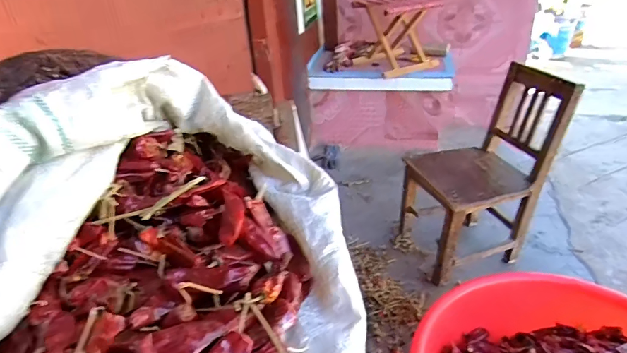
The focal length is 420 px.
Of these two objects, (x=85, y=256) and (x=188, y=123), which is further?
(x=188, y=123)

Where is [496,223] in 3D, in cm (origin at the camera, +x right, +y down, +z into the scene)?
(57.7, 14.8, 132.4)

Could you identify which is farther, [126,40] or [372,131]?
[372,131]

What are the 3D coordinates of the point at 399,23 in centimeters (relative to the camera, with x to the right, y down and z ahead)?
(29.3, -52.2, 143.5)

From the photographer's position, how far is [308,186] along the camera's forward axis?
1.951 ft

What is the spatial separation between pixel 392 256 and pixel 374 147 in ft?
2.093

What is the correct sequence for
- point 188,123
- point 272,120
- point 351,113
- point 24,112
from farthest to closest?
point 351,113 > point 272,120 > point 188,123 > point 24,112

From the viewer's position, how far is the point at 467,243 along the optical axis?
138.4 cm

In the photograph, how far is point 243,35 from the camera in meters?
1.439

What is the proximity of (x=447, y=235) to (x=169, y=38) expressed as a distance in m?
1.025

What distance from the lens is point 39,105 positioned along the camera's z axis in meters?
0.399

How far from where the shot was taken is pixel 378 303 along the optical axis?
3.814 ft

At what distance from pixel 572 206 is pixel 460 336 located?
631 mm

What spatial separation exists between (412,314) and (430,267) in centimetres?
19.8

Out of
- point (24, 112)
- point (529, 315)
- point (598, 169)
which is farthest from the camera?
point (598, 169)

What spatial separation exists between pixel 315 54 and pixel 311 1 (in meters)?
0.213

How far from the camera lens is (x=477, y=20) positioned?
4.773 feet

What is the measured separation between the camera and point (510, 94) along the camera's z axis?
1104mm

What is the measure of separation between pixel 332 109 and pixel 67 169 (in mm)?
1382

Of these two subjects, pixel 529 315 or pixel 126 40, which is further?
pixel 126 40

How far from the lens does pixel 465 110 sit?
5.597 feet

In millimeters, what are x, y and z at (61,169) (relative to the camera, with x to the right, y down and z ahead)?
(-260, -8, 434)

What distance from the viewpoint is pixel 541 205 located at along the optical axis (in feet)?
4.406
